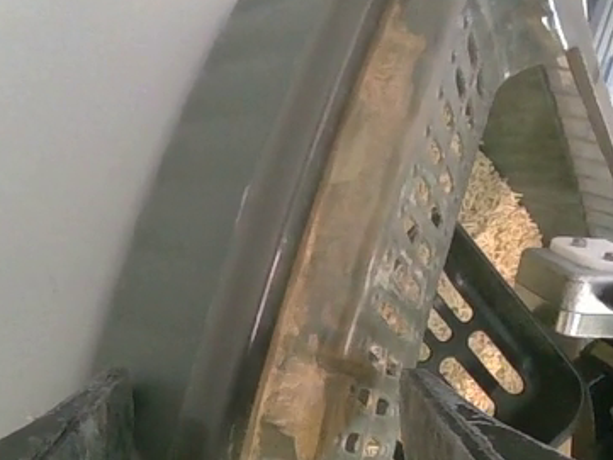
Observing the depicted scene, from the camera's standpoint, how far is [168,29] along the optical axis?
0.182 m

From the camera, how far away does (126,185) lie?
0.173 meters

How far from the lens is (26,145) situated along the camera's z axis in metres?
0.147

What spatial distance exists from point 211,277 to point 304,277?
0.083ft

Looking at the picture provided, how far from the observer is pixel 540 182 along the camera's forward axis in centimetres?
32.4

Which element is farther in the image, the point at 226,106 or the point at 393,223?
the point at 226,106

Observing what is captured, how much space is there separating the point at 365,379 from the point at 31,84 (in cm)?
9.8

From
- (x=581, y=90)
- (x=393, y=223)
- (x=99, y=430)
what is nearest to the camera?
(x=99, y=430)

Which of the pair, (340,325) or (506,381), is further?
(506,381)

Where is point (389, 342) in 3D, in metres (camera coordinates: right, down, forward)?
(0.018, 0.025, 0.144)

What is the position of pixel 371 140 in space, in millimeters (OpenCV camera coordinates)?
(13, -18, 137)

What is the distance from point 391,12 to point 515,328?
0.141 metres

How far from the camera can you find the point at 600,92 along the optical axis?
0.785 ft

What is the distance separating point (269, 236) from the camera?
0.418ft

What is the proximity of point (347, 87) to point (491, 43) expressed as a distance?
5.5 centimetres

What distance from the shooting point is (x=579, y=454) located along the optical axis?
0.273m

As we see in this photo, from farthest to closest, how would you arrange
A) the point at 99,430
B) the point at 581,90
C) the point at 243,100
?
1. the point at 581,90
2. the point at 243,100
3. the point at 99,430

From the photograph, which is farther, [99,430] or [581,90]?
[581,90]

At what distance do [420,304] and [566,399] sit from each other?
0.125 meters

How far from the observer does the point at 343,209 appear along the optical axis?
133 millimetres

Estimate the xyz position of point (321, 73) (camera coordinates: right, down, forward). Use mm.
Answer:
(3, -31, 137)

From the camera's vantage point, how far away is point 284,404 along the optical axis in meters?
0.124

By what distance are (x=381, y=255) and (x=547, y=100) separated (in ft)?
0.482
